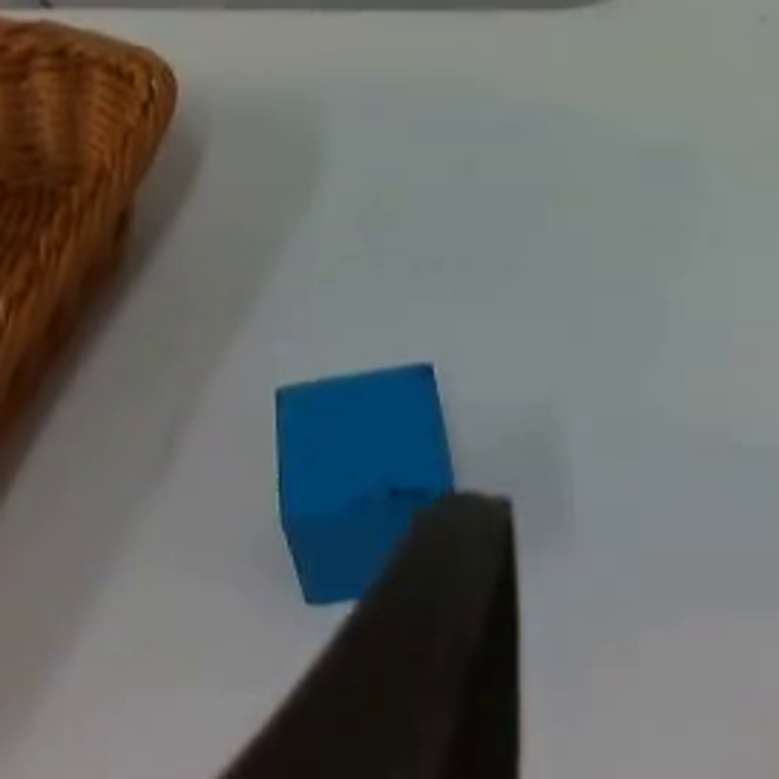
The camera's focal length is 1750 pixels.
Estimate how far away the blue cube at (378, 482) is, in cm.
50.7
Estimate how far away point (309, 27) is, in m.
0.741
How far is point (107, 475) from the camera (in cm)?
58.1
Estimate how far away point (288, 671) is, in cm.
52.7
